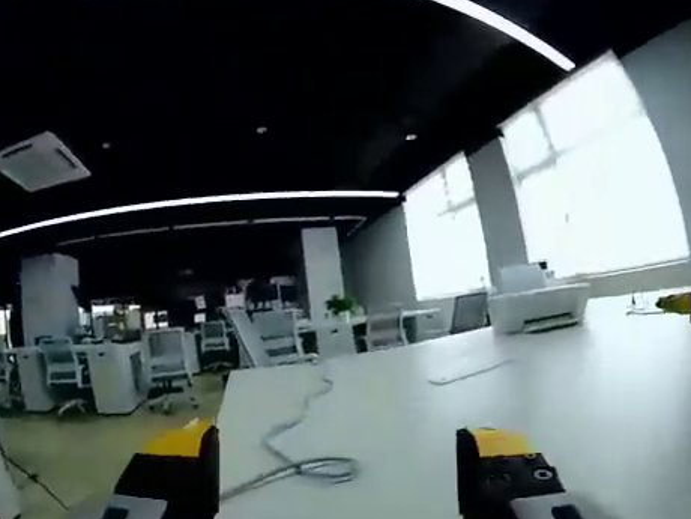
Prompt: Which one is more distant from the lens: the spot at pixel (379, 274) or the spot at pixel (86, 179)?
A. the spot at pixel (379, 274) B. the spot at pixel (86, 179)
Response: A

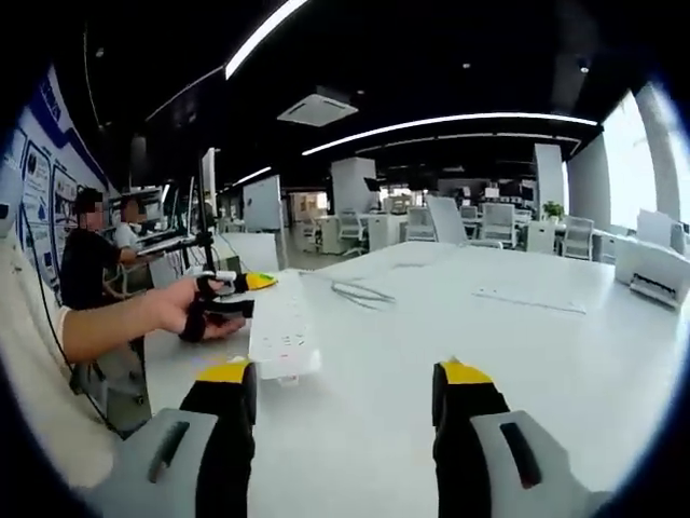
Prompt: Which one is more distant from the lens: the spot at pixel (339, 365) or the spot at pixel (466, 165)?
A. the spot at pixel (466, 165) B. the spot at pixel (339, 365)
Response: A

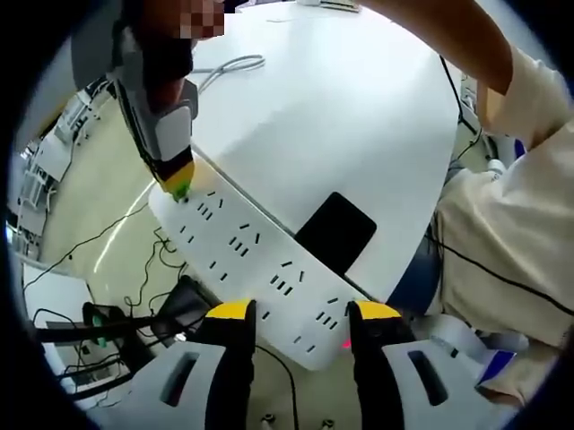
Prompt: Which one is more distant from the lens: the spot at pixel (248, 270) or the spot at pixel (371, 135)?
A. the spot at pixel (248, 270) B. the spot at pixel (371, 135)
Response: B

